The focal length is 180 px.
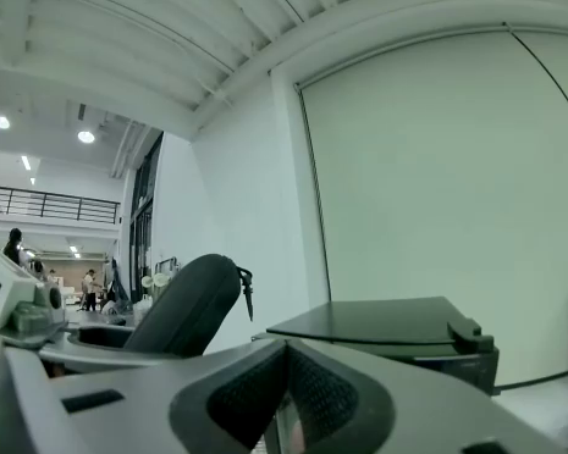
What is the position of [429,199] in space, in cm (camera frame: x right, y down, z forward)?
(71.2, -15.1, 77.9)

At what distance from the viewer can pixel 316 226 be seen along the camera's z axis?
1.062m

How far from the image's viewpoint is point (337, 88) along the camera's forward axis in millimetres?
1194

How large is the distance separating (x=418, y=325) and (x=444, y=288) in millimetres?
667

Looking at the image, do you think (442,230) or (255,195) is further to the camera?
(255,195)

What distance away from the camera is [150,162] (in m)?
4.346

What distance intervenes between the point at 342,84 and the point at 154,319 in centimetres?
163.5

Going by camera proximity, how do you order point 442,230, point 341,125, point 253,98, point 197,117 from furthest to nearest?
point 197,117 > point 253,98 > point 341,125 > point 442,230

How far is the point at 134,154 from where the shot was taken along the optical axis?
181.34 inches

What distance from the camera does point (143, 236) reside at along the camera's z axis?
3.724 meters

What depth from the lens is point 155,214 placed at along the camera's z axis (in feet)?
7.692

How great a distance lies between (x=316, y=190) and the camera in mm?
1151

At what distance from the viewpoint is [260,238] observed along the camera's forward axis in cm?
111.9

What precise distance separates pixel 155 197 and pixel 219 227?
185.3 cm

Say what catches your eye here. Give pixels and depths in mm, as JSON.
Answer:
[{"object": "case", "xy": [183, 303], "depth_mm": 118}]

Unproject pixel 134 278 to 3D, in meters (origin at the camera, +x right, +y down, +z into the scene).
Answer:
(-3.907, 1.265, 3.906)

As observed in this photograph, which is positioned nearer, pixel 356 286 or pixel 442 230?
pixel 442 230

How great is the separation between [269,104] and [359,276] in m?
1.353
